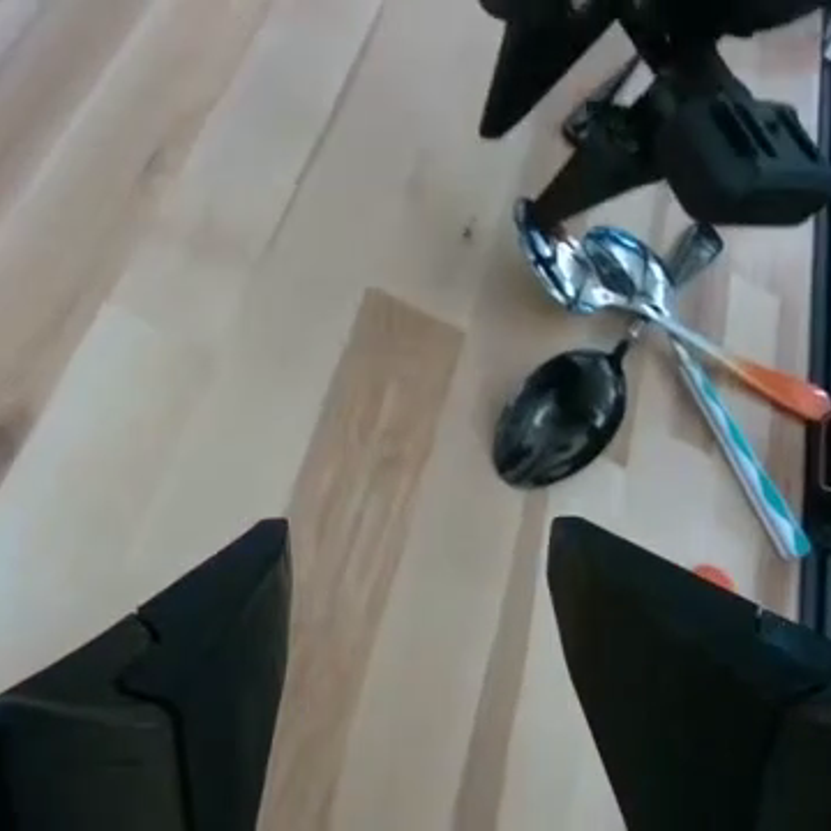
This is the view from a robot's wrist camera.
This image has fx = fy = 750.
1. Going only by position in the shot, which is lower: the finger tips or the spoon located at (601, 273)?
The finger tips
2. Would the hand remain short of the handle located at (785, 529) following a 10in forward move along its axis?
No
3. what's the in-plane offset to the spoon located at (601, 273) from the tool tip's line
Right by 4.1in, up by 0.1in
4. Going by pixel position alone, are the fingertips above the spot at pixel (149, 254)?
No
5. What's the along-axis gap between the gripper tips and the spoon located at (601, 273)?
9.9in
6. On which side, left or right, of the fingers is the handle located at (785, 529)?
Right
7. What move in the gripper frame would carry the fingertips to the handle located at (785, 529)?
Right by 7.2in, down by 4.1in, forward by 7.9in
